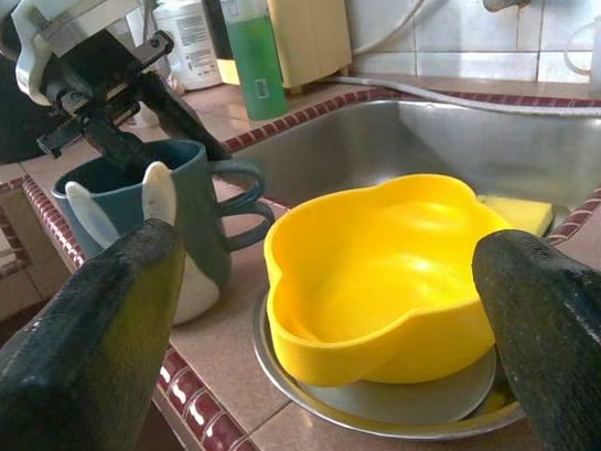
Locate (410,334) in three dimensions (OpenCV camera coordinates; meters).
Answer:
(0.036, 0.035, 0.143)

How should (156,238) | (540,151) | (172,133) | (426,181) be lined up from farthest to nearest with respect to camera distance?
(540,151), (172,133), (426,181), (156,238)

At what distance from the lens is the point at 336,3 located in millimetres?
709

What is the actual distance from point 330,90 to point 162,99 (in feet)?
1.58

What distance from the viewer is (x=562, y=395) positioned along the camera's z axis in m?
0.07

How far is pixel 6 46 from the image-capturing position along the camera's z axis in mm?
266

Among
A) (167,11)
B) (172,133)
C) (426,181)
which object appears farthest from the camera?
(167,11)

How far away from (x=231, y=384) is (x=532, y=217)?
450 millimetres

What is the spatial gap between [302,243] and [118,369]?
0.16 metres

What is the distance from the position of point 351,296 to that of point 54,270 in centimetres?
59.2

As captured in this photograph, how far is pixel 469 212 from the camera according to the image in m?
0.22

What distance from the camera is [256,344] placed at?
215 millimetres

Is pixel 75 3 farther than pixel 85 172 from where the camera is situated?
No

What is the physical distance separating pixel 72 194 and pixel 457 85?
1.838ft

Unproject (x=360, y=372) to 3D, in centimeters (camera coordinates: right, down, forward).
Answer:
(1.9, 4.6, 13.9)

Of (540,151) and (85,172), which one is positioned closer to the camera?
(85,172)

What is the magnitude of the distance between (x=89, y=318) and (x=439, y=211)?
0.670 feet

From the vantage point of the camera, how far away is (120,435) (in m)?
0.07

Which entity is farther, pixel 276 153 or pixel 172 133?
pixel 276 153

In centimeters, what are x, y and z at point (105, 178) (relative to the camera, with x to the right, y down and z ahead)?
(-11.5, -2.8, 26.0)

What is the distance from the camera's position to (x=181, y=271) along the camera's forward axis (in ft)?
0.32

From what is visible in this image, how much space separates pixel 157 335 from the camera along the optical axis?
0.08 meters

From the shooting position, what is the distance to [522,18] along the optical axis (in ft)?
1.81
